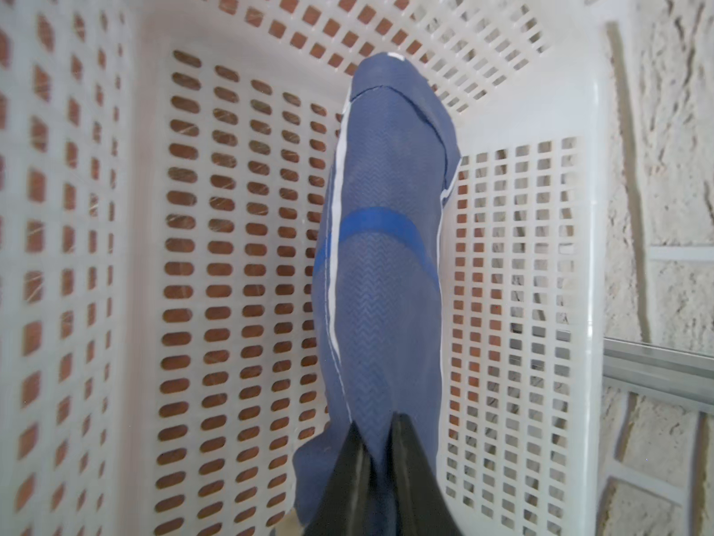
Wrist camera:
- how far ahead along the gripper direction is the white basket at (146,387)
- about 28 millimeters
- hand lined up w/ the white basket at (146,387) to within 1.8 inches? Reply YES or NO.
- NO
